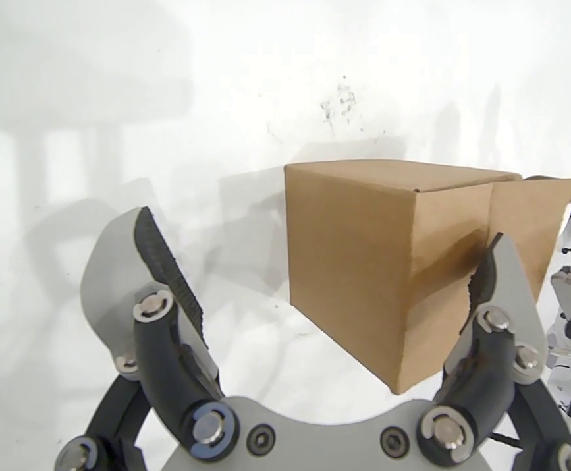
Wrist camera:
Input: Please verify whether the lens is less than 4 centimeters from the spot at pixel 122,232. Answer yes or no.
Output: No.
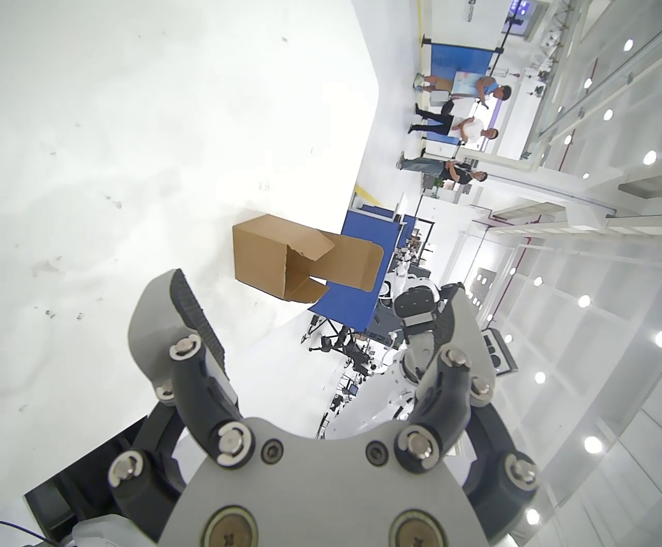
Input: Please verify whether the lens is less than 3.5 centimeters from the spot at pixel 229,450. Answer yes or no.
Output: No.
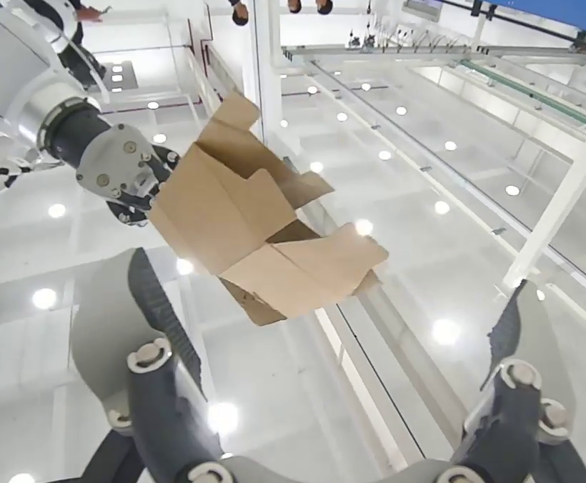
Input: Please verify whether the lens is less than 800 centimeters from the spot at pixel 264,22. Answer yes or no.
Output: Yes.
